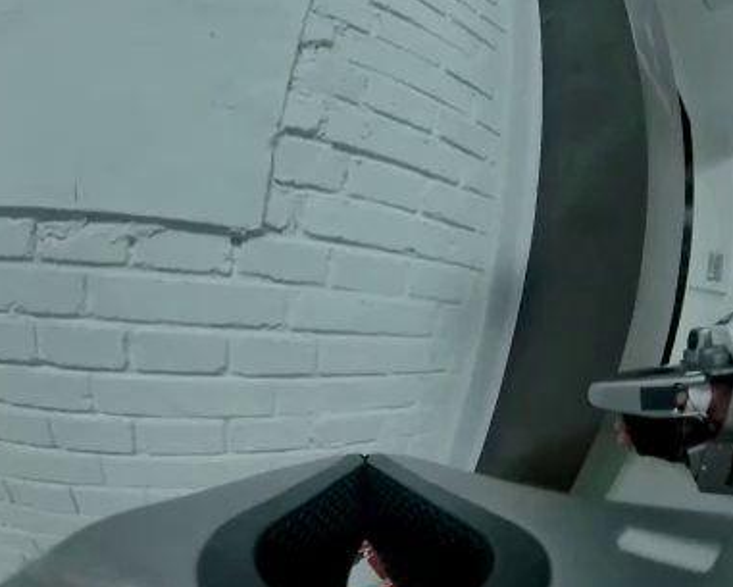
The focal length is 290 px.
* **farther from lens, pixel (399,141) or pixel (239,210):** Pixel (399,141).
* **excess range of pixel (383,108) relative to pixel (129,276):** 101 millimetres.
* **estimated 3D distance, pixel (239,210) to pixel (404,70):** 320 millimetres.
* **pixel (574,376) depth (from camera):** 407 millimetres.
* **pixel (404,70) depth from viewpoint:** 374 millimetres.
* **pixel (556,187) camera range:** 452 millimetres.
